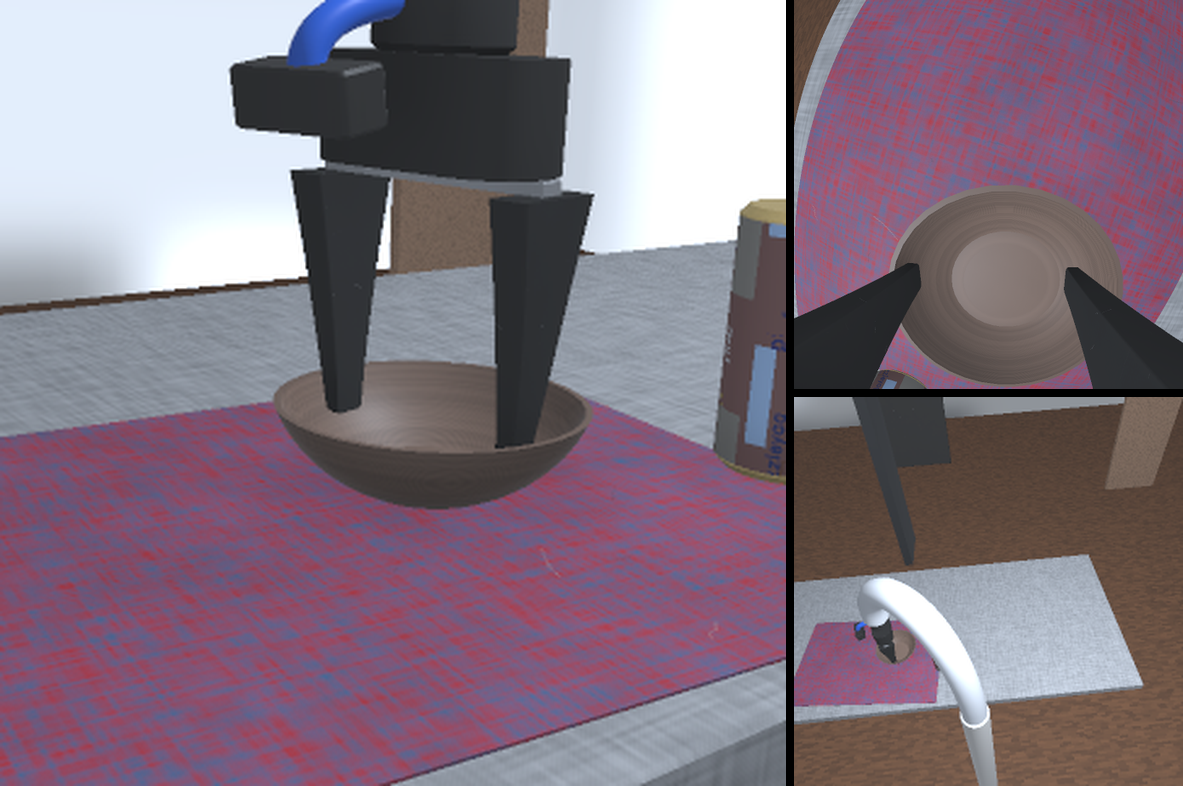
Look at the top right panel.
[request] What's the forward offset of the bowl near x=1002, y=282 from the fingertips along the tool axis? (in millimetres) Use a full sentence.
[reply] Projected onto the approach axis, the distance from the fingertips to the bowl near x=1002, y=282 comes to 25 millimetres.
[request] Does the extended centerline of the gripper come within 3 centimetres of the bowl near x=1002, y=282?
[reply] yes
